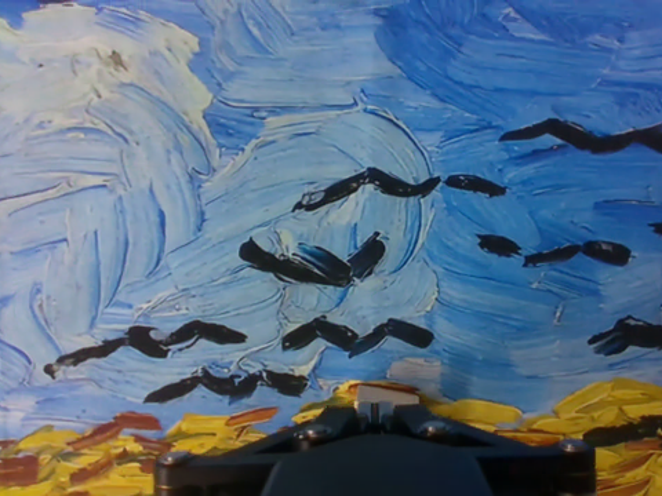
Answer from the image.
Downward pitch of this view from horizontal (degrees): 83 deg
